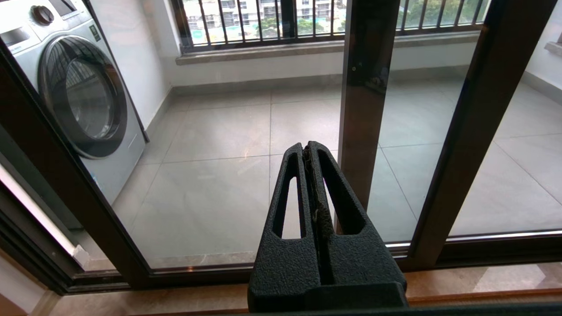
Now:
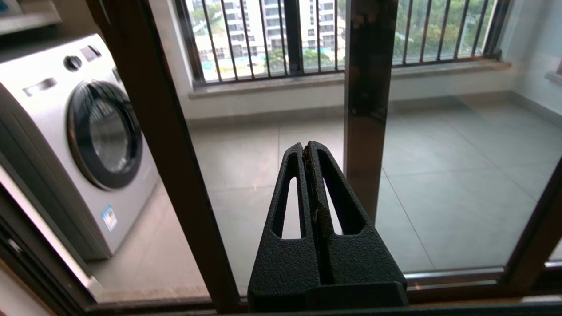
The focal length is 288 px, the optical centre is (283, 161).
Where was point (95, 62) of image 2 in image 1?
[69, 17]
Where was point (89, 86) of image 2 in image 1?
[63, 44]
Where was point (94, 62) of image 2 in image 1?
[68, 17]
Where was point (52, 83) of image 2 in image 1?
[19, 36]
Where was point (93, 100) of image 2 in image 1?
[69, 60]
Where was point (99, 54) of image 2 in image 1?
[74, 9]
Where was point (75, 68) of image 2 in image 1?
[45, 21]
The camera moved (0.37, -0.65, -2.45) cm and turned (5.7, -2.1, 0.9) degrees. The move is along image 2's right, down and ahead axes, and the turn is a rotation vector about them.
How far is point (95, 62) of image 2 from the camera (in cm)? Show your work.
Same point in image 1: (69, 17)
Lens distortion: small
Without the rotation = (69, 17) rotated by (-5.7, 2.1, -0.9) degrees = (91, 57)
Parallax in y = 57 − 62 = -5 px, too small to triangulate
Depth by eye ≈ 111.0 cm
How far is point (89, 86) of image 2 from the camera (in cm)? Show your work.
Same point in image 1: (63, 44)
Lens distortion: small
Without the rotation = (63, 44) rotated by (-5.7, 2.1, -0.9) degrees = (85, 82)
Parallax in x = 85 − 89 = -4 px, too small to triangulate
Depth by eye ≈ 105.3 cm
